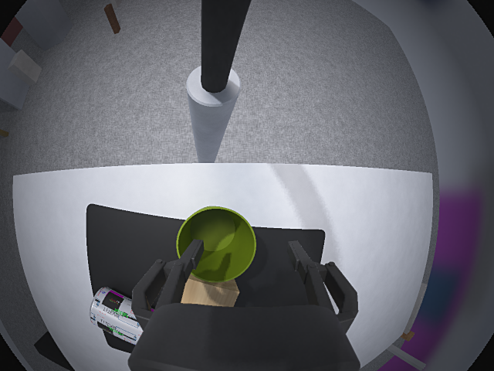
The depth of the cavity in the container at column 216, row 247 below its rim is 3.5 inches.
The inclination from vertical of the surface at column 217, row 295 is 90 deg.
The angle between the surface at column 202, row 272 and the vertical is 3 deg.
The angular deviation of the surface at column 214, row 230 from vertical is 90 deg.
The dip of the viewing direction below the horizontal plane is 76 deg.
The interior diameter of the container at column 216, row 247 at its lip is 3.1 inches.
